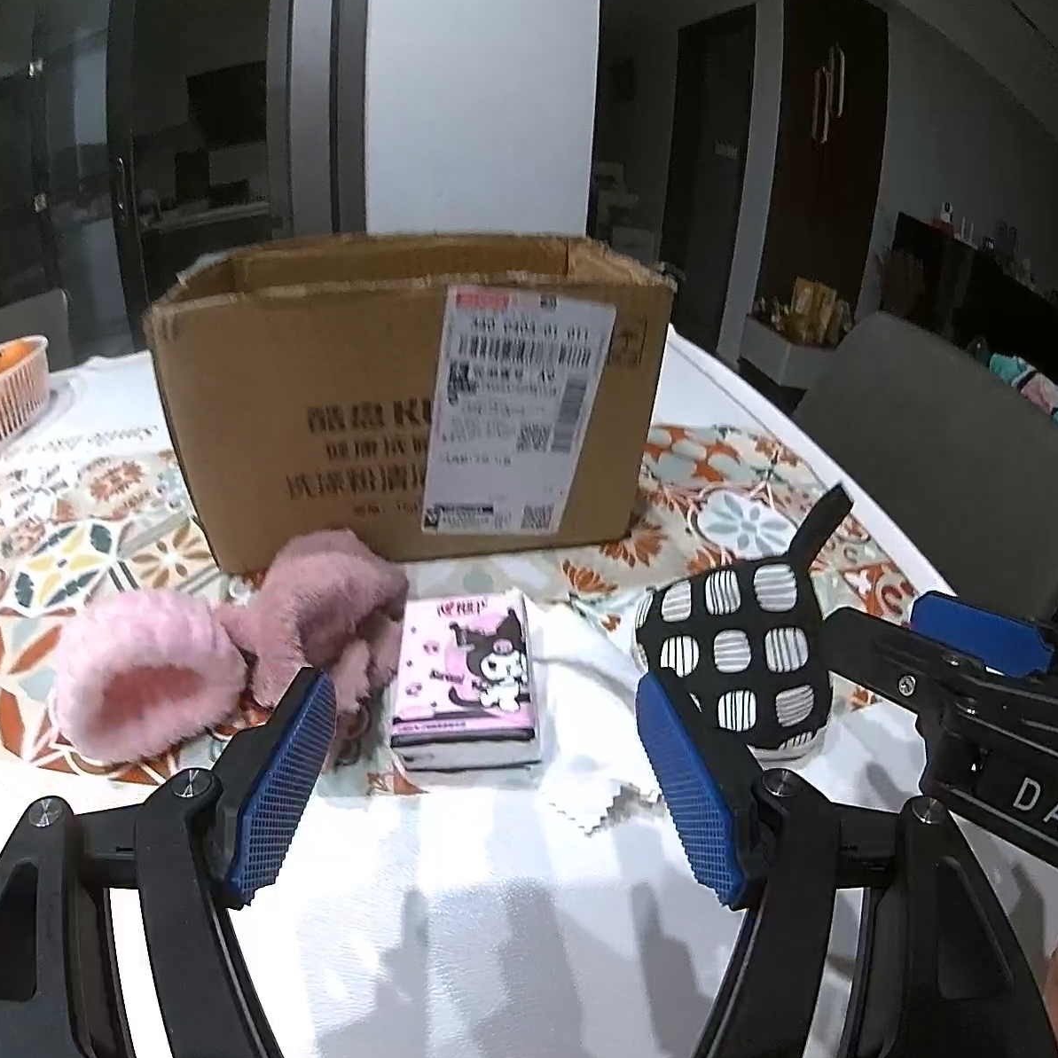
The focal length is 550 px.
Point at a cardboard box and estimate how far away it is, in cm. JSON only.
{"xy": [293, 355], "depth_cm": 20.5}
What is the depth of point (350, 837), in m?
0.173
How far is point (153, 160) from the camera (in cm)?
254.1
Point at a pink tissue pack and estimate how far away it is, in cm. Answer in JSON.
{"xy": [465, 707], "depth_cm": 18.8}
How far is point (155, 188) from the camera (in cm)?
267.4
